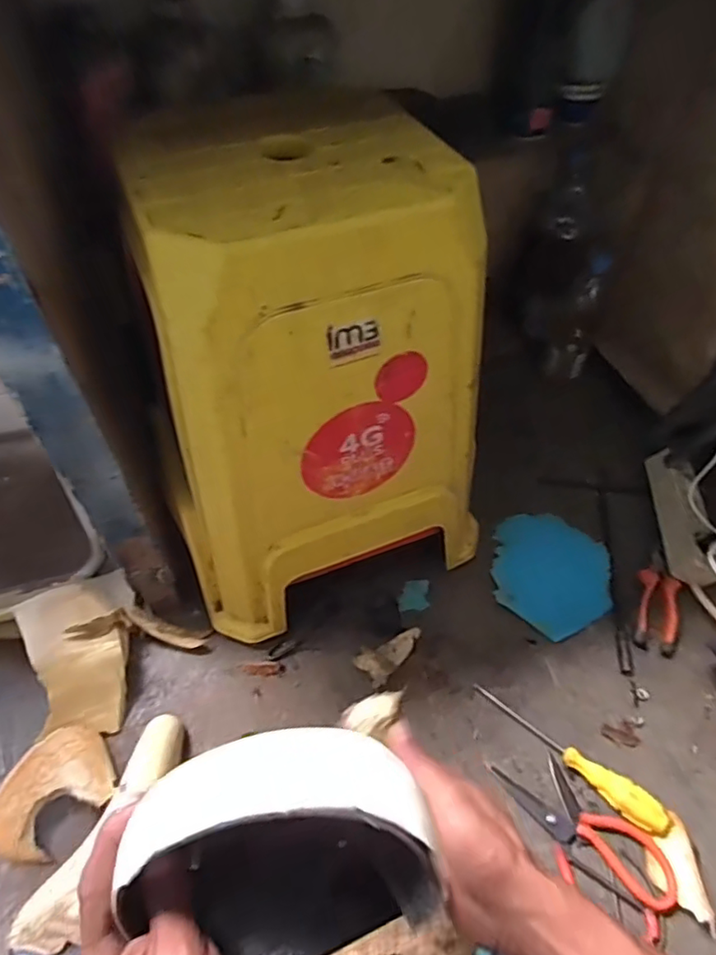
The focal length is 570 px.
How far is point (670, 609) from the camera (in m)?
0.711
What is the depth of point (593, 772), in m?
0.597
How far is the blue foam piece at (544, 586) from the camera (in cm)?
75.3
